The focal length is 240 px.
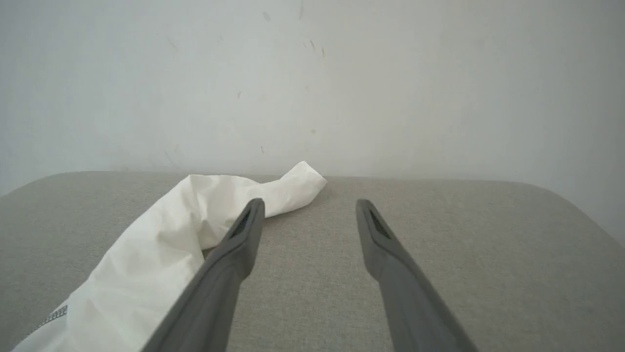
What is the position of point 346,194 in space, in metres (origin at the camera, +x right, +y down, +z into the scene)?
(0.055, 0.030, 0.367)

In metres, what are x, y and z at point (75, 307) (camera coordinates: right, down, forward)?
(-0.189, 0.107, 0.185)

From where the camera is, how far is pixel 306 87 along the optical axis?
0.461m

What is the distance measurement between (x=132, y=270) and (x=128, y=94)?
1.641 ft

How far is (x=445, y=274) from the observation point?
241 mm

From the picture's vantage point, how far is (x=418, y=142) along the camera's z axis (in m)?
0.478

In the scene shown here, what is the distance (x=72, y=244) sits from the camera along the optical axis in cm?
29.6

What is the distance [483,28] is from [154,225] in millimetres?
516

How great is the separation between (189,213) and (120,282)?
78 millimetres

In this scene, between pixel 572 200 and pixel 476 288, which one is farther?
pixel 572 200

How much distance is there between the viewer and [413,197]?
1.165ft

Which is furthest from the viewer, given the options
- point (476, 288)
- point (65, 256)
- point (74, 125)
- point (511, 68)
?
point (74, 125)

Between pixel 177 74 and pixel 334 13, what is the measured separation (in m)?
0.336

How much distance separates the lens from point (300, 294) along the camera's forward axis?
0.746 feet

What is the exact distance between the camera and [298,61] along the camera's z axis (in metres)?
0.438

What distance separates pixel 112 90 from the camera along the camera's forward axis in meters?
0.543

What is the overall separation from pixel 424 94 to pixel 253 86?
0.321 m

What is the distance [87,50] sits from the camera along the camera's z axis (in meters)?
0.501

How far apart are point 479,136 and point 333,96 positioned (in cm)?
28.6

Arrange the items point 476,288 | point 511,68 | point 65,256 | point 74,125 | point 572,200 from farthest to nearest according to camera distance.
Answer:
point 74,125 → point 572,200 → point 511,68 → point 65,256 → point 476,288

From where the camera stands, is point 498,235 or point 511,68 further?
point 511,68

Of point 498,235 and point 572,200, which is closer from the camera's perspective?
point 498,235

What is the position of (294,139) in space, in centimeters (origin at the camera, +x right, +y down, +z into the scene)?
(-3.4, -7.7, 52.4)
